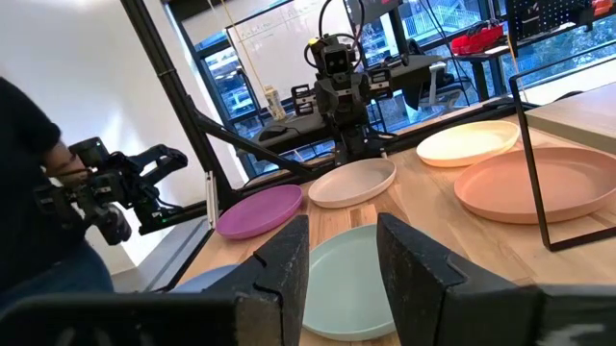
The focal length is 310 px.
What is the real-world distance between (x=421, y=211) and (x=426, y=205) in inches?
0.74

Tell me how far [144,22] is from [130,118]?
9.013 feet

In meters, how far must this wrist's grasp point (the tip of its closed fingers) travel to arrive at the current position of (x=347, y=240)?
0.35

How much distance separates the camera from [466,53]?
262.1cm

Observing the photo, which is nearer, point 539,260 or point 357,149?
point 539,260

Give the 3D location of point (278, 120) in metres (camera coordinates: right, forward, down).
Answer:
(-0.154, 1.380, -0.233)

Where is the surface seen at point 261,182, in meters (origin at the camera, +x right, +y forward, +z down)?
(-0.142, 0.849, 0.024)

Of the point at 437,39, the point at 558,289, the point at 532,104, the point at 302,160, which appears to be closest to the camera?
the point at 558,289

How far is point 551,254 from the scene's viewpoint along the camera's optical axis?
0.31 m

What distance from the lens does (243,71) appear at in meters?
3.42

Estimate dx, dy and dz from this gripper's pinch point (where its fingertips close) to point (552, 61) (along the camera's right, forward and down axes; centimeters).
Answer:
(19.6, 15.7, -11.5)

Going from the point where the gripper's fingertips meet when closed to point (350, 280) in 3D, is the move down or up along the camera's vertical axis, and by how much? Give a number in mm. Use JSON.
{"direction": "down", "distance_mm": 113}

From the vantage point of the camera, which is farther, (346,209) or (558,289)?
(346,209)

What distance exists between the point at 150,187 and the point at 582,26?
2682 mm

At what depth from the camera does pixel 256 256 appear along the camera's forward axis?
0.240ft

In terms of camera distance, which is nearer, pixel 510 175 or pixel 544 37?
pixel 510 175

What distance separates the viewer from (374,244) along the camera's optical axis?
1.407ft

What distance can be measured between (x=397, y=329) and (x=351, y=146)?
674mm

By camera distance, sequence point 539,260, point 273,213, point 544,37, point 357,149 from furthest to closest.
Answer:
point 544,37 > point 357,149 > point 273,213 > point 539,260

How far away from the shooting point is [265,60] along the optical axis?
10.796 ft

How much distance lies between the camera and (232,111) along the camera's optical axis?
3676 millimetres

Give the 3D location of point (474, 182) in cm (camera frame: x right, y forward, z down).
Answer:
(25.1, 48.5, 1.4)

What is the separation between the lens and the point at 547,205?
375 millimetres

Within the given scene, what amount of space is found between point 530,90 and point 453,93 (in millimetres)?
3253

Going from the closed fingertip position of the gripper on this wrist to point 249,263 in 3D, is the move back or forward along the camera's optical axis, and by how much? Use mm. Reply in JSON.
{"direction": "back", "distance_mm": 40}

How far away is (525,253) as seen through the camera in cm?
32.4
